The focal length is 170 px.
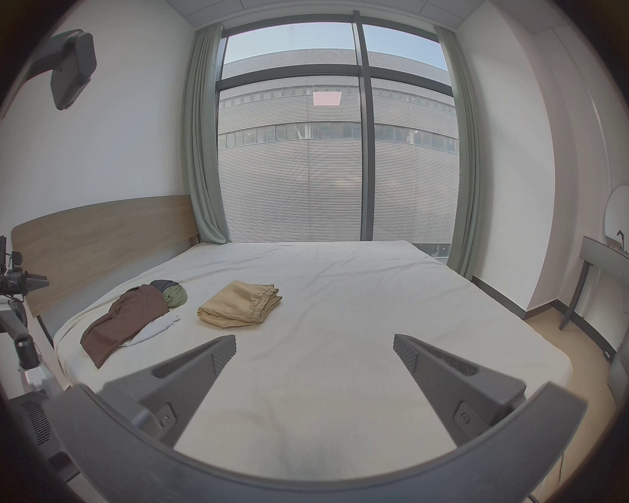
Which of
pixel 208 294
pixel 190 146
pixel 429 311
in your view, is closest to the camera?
pixel 429 311

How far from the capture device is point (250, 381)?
30.9cm

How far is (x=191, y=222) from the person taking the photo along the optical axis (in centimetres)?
135.3

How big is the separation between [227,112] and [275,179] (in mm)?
866

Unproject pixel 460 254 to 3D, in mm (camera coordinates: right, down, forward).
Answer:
(1396, 16, 1302)

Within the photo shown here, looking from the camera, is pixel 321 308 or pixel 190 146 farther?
pixel 190 146

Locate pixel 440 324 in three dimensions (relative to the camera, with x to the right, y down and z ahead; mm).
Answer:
(406, 229, 442)

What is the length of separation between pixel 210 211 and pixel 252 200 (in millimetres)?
389

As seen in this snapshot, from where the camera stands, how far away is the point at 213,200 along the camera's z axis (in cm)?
134.5

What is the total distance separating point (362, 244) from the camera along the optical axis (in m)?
1.34

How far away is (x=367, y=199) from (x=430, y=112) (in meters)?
1.13

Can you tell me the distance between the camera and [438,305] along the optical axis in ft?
1.76

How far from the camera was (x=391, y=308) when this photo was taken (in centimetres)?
55.0

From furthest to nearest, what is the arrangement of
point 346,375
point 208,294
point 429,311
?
point 208,294, point 429,311, point 346,375

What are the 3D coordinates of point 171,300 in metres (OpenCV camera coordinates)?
(-0.579, 0.194, 0.552)

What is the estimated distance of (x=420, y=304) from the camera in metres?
0.55

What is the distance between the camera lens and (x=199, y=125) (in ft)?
3.62

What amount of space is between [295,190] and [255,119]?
78.4 centimetres

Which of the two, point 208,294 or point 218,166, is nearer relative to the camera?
point 208,294

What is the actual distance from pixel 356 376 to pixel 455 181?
6.040ft

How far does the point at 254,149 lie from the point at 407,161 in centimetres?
137.0

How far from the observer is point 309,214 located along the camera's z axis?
1.53 meters

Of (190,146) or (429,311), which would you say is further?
(190,146)
